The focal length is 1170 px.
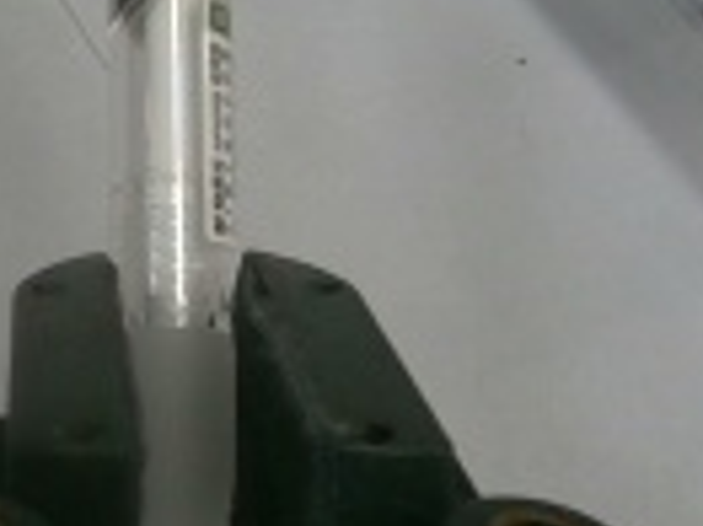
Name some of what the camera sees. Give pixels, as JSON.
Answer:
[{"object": "clear plastic pen", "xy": [174, 50]}]

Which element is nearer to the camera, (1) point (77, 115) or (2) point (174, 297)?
(2) point (174, 297)

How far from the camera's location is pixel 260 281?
0.10m

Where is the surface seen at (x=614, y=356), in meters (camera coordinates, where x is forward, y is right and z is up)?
(0.189, 0.038, -0.014)

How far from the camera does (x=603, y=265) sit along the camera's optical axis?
195mm

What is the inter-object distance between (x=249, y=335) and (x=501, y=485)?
0.10 metres

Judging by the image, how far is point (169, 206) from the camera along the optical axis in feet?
0.29

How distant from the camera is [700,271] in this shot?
0.647 feet

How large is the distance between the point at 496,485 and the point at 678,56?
0.08 m

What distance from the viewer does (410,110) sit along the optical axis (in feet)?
0.65

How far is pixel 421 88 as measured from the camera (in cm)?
20.1

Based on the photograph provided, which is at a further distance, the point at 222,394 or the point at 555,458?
the point at 555,458

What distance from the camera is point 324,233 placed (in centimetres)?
18.9

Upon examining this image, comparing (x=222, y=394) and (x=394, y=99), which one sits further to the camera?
(x=394, y=99)

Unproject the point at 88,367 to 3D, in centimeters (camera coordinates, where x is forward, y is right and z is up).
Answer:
(8.0, -1.8, -0.7)

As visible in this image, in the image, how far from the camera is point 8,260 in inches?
6.99

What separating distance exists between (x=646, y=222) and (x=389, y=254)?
41 mm
